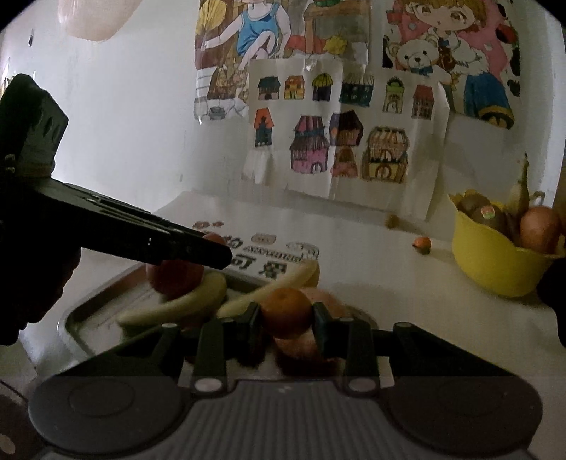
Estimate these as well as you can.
whats closer to the camera the spot at x=480, y=225 or the spot at x=312, y=228
Format: JSON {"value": "spot at x=480, y=225"}
Find the distance between the spot at x=134, y=80 and the camera. Report lengths in centimeters. Format: JSON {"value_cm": 52.9}
Is the spot at x=114, y=173 or is the spot at x=390, y=225 the farther one from the camera? Format: JSON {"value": "spot at x=114, y=173"}
From the camera, how far is the spot at x=451, y=320, in centimeters? Format: JSON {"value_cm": 24.3}
depth from camera for the spot at x=321, y=235
Report lengths in centimeters. Format: JSON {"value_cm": 42.3}
how far away is the spot at x=134, y=80 from the spot at x=321, y=235
Report lengths in centimeters. Format: JSON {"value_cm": 66.0}
how far away is the spot at x=480, y=225 from the spot at x=114, y=173
Report lengths in centimeters. Format: JSON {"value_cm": 94.4}
